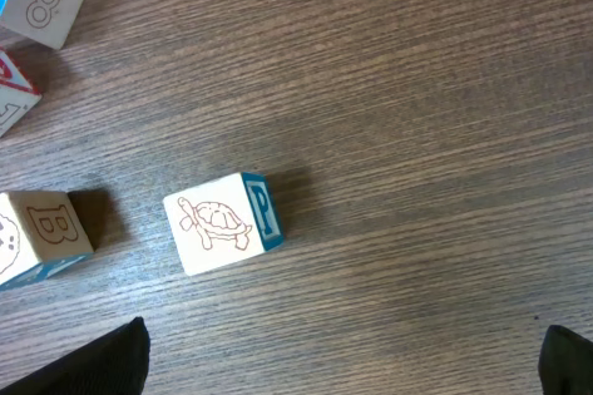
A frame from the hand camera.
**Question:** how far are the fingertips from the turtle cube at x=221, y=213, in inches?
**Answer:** I estimate 2.7 in.

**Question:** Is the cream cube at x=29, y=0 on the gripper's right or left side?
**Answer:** Looks like left.

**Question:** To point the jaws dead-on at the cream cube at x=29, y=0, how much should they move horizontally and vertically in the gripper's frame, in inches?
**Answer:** Move the gripper 4.9 in to the left and 3.0 in up.

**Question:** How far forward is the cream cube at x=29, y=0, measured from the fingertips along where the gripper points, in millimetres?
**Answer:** Close to 103 mm.

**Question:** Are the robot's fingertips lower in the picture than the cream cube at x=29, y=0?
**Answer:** Yes.

